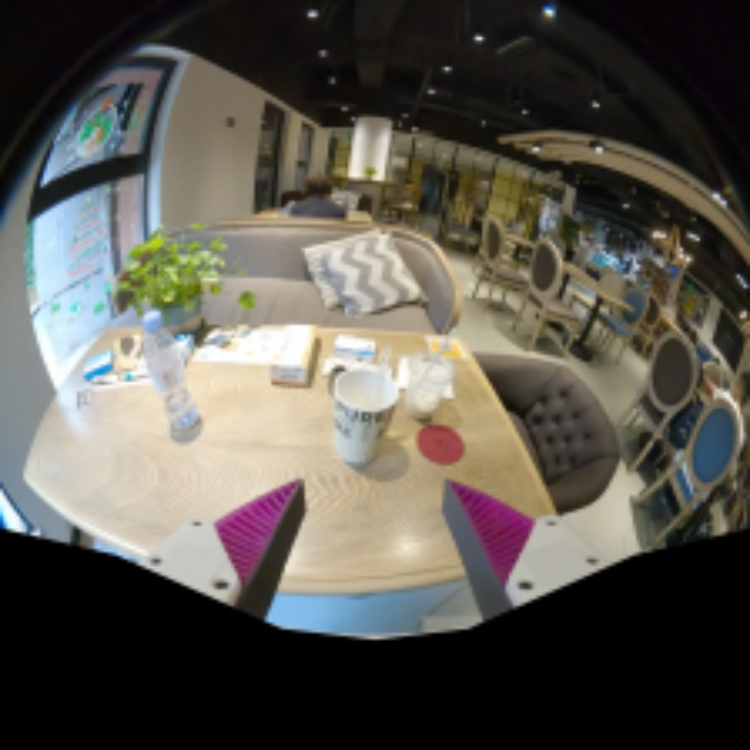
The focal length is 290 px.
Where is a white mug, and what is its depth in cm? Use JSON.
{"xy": [363, 413], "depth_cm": 37.2}
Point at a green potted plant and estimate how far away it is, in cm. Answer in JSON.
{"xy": [169, 282], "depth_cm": 50.5}
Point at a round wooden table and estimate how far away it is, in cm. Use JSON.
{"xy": [236, 470], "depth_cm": 40.0}
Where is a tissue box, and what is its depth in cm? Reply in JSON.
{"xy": [356, 349], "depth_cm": 66.8}
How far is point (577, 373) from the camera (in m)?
2.24
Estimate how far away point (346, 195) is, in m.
3.31
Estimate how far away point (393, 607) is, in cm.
79.6
